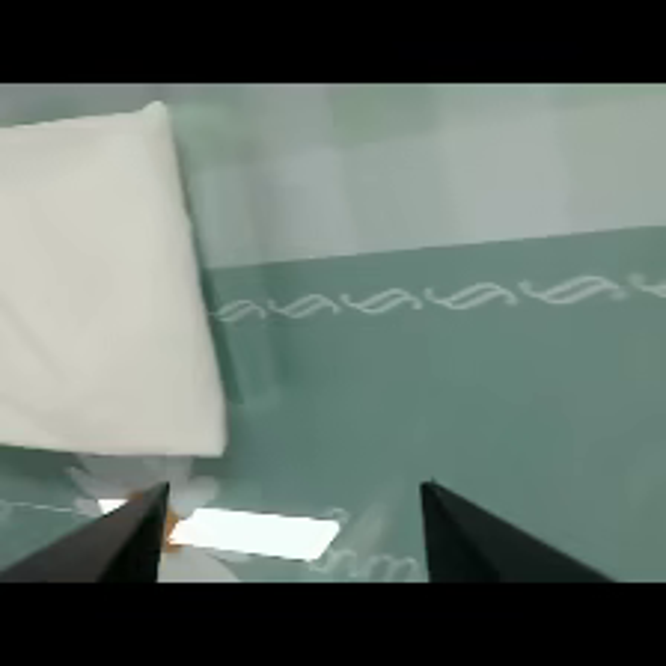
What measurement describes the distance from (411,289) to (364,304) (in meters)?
0.021

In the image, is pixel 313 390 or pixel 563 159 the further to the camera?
pixel 313 390

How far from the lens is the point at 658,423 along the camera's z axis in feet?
0.783

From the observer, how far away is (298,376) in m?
0.304

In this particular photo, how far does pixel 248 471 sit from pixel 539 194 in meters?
0.187

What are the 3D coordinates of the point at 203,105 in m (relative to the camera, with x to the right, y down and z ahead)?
(-0.034, -0.106, 0.272)

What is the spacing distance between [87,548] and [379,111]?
0.592ft

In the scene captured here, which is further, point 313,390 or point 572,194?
point 313,390

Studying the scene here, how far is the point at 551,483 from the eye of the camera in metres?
0.265

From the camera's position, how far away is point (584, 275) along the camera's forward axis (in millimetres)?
234

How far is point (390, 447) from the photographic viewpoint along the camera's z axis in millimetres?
295

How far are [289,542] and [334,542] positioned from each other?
2.6 centimetres

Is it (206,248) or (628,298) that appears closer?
(628,298)

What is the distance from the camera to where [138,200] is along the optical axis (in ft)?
0.975

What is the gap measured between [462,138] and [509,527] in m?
0.139

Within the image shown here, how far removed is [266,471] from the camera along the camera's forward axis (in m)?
0.335

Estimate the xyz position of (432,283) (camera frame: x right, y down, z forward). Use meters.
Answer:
(0.055, -0.033, 0.259)

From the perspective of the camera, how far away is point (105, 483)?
402mm

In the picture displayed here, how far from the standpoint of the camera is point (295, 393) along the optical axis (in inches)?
12.14

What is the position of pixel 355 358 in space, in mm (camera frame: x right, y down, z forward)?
(28, -5, 287)

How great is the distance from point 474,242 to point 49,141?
19.3 cm
